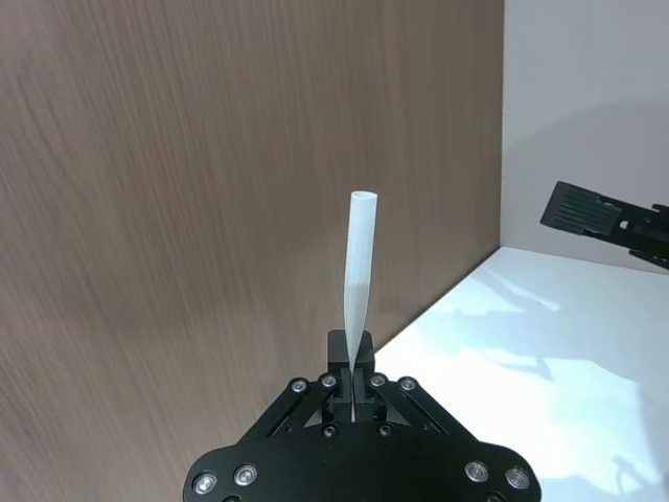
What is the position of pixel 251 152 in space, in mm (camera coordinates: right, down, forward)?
(-72, -89, 361)

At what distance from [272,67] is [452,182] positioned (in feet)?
1.179

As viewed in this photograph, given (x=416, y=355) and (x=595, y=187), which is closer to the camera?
(x=416, y=355)

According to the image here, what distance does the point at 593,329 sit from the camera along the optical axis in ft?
1.819

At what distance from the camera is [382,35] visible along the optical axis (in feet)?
1.482

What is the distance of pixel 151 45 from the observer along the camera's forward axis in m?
0.285

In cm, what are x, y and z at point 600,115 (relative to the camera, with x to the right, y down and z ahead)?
(40.0, -20.7, 61.0)

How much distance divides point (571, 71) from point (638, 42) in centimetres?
8.3

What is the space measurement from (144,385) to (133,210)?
0.141 meters

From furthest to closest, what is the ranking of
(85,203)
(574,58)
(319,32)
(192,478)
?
(574,58) > (319,32) > (85,203) > (192,478)

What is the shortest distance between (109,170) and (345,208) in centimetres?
24.8

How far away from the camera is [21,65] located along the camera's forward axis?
0.231m

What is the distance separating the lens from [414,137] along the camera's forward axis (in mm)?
534

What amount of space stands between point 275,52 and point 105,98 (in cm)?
15.4

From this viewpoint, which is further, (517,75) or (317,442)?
(517,75)

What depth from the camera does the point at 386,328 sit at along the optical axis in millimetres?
573

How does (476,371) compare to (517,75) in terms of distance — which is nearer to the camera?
(476,371)

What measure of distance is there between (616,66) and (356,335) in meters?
0.645

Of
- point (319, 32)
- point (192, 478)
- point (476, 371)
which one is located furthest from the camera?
point (476, 371)

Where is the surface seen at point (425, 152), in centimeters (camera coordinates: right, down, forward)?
(12.6, -13.8, 55.8)

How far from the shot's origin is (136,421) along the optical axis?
13.00 inches

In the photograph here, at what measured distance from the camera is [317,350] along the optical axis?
47.5 centimetres

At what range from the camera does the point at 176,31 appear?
0.295 metres
